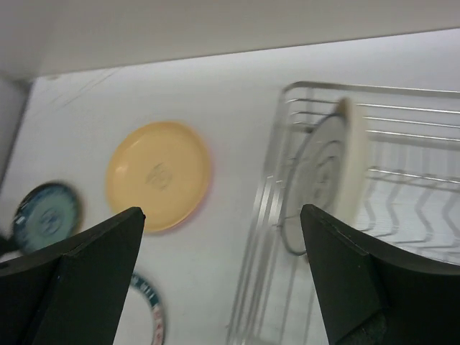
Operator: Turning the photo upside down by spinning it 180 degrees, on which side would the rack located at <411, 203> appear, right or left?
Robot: left
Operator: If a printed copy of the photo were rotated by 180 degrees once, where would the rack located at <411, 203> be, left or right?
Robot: left
